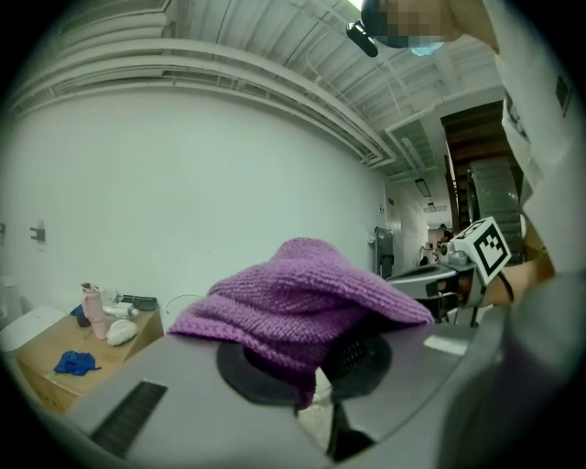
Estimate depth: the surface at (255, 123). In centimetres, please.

Roughly 111.1cm.

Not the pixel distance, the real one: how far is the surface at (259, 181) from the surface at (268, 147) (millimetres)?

About 387mm.

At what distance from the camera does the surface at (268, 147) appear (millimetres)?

Roughly 1178mm from the viewpoint.

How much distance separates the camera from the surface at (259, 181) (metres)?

Approximately 1.128m.

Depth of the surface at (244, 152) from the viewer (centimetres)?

Roughly 106.3cm from the viewpoint.

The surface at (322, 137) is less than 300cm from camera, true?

yes

